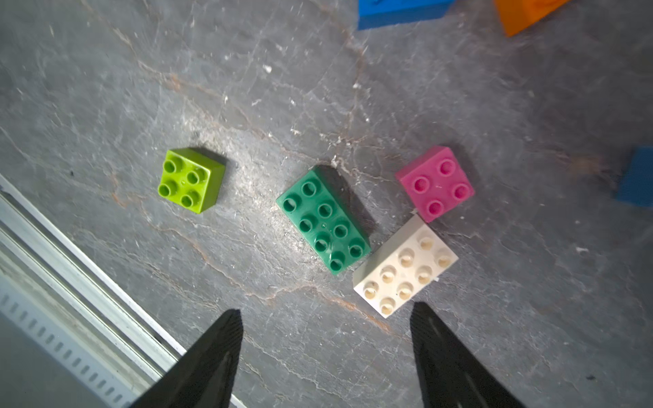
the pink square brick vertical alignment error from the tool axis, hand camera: up: 0.03 meters
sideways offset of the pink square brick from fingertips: right: 0.07 meters
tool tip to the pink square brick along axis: 0.06 meters
